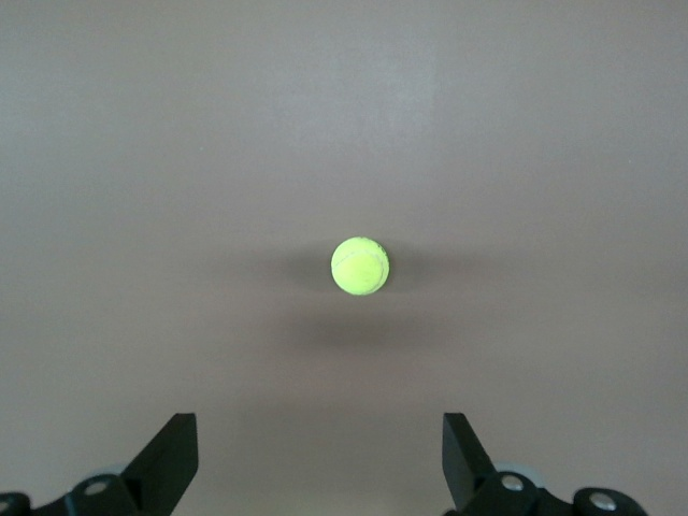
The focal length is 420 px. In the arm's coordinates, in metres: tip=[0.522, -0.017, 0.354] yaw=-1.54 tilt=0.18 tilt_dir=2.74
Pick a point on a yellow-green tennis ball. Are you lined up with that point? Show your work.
Yellow-green tennis ball: at (359, 258)
Spot straight below the gripper: (358, 251)
Error right in the picture ≈ 0.001 m
Error up in the picture ≈ -0.008 m
Picture right, in the arm's axes = (cos(yaw), sin(yaw)) = (cos(-1.54), sin(-1.54)) = (0.031, -1.000)
Picture up, in the arm's axes = (-sin(yaw), cos(yaw)) = (1.000, 0.031)
Move = error right · picture right + error up · picture up = 0.001 · (0.031, -1.000) + (-0.008) · (1.000, 0.031) = (-0.008, -0.001) m
Target = tip + move = (0.522, -0.017) + (-0.008, -0.001) = (0.514, -0.018) m
Distance to move = √((-0.008)² + (-0.001)²) = 0.008 m
Lined up (within 0.02 m)? 0.008 < 0.02, so yes
